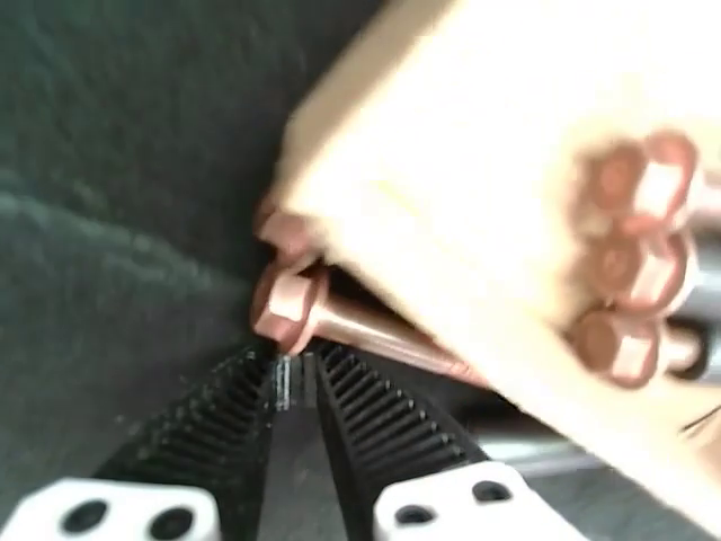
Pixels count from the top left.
Tell me the distance between the camera and the copper bolt at [290, 307]. I need it in cm.
=> 11.1cm
Point [81, 87] is how far from the camera (cm)?
=> 10.1cm
i need the depth for point [270, 289]
I need it in cm.
=> 11.1cm
